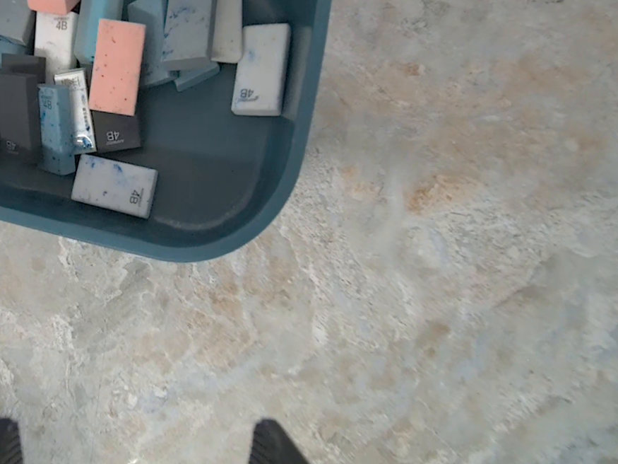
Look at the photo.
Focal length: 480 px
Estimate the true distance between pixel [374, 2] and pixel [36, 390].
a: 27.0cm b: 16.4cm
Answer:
a
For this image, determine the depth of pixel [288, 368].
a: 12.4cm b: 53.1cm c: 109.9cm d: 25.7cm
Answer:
d
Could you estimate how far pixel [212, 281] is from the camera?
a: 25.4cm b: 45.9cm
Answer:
a
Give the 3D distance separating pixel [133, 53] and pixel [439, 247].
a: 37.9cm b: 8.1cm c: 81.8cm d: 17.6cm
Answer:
d
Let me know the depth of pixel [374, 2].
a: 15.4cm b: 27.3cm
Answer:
b
